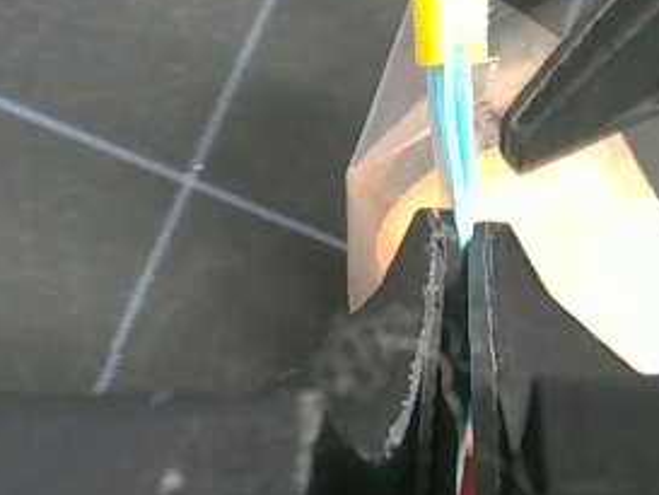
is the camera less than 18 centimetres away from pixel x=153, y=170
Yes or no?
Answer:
no
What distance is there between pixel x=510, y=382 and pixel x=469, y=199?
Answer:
5.7 centimetres
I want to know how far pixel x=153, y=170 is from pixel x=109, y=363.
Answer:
5.8 centimetres
